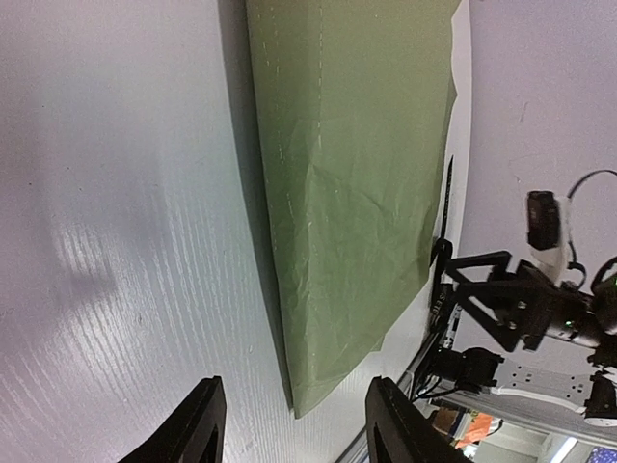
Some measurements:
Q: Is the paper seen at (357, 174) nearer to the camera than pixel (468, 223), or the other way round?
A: the paper seen at (357, 174)
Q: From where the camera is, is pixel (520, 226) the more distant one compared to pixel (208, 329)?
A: yes
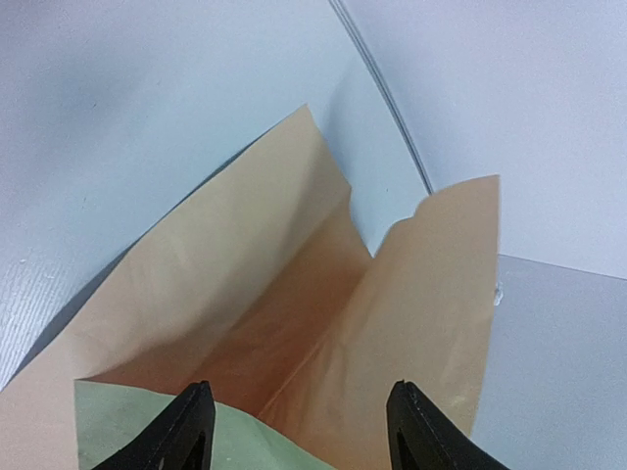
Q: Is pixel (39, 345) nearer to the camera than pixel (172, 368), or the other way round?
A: pixel (39, 345)
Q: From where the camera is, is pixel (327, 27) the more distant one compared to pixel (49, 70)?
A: yes
